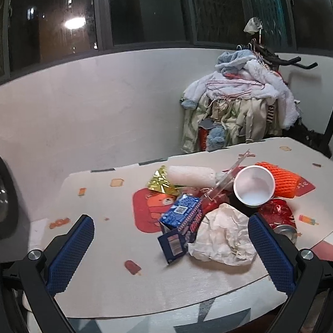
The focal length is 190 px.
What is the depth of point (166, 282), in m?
0.27
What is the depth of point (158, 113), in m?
1.32
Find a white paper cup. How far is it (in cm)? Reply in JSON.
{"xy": [253, 185], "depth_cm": 36.4}
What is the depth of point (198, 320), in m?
0.20
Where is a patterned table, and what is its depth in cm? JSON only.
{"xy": [108, 263], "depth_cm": 31.3}
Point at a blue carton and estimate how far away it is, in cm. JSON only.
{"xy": [181, 218], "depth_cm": 30.8}
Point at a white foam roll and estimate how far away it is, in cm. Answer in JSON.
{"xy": [190, 176], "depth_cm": 43.5}
